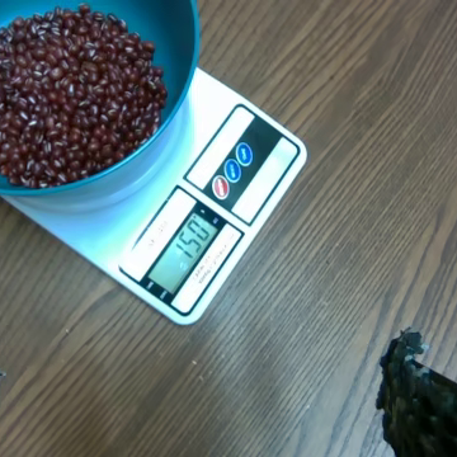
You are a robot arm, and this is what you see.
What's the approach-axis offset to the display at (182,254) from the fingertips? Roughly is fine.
That'd be 6 inches.
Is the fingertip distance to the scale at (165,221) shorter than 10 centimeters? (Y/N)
N
